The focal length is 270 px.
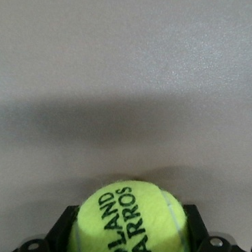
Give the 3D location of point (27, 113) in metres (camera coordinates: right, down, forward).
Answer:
(-0.061, -0.008, 0.169)

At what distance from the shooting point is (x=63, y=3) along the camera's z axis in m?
0.16

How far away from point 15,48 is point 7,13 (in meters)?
0.02

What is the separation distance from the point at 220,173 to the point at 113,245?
0.275 feet

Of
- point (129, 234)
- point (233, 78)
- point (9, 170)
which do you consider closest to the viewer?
point (129, 234)

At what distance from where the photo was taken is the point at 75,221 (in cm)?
13.6

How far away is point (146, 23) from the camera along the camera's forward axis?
0.510 ft

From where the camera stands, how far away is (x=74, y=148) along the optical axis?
0.17 metres

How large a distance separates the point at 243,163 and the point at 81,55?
4.75 inches

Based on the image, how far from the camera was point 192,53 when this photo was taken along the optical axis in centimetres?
15.5

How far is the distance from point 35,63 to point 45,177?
2.80 inches

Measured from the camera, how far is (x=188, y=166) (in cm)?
16.5

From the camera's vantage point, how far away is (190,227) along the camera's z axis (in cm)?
12.9

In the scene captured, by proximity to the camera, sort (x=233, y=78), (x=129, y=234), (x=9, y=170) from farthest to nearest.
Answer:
(x=9, y=170) > (x=233, y=78) > (x=129, y=234)

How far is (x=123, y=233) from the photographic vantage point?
117mm

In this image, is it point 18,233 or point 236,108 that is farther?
point 18,233

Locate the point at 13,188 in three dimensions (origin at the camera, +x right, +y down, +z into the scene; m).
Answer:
(-0.072, 0.040, 0.177)

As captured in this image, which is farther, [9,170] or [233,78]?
[9,170]

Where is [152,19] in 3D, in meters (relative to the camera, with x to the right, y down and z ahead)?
(0.016, -0.064, 0.155)

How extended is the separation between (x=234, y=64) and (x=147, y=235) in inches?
4.28

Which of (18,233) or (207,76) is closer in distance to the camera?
(207,76)

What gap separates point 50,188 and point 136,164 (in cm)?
5.8

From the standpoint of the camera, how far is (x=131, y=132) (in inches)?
6.51
